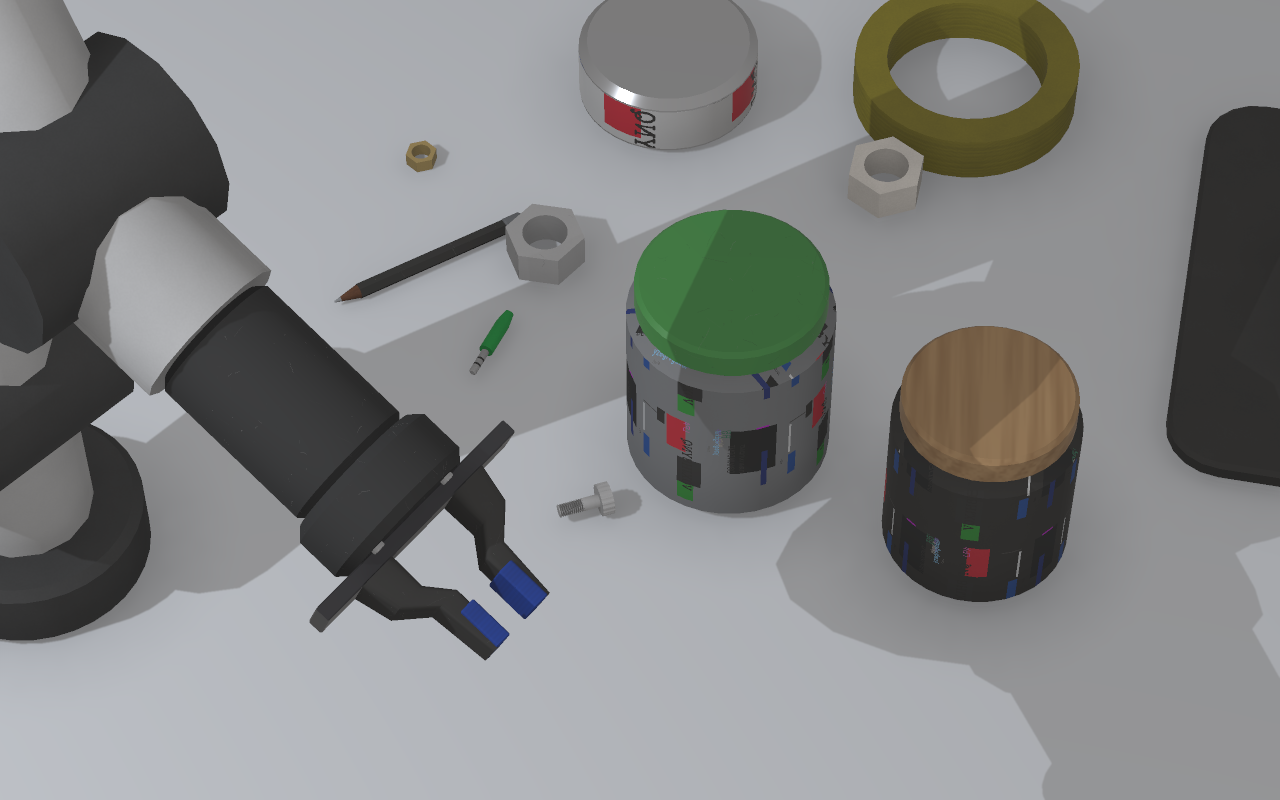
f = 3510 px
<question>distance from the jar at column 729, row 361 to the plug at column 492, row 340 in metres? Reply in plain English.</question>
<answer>I'd say 0.17 metres.</answer>
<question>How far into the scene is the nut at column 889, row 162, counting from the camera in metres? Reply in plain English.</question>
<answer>I'd estimate 1.65 metres.</answer>
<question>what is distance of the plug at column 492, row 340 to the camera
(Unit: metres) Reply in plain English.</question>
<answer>Estimated at 1.58 metres.</answer>
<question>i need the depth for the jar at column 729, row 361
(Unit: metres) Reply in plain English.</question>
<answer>Approximately 1.44 metres.</answer>
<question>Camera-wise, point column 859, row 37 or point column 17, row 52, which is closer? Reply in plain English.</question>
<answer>Point column 17, row 52 is nearer.</answer>
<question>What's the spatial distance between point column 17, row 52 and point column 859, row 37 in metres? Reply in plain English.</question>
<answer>Roughly 0.60 metres in a straight line.</answer>
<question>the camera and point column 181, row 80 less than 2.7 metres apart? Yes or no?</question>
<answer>Yes</answer>
